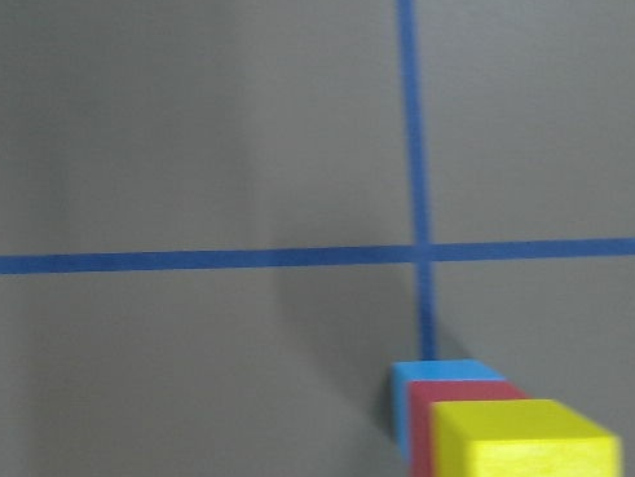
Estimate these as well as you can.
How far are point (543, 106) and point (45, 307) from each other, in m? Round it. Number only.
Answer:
0.30
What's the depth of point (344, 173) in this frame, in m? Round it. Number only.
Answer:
0.34
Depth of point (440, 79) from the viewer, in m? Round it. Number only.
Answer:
0.34
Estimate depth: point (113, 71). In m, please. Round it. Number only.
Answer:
0.34
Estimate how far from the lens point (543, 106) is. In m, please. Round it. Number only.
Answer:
0.34
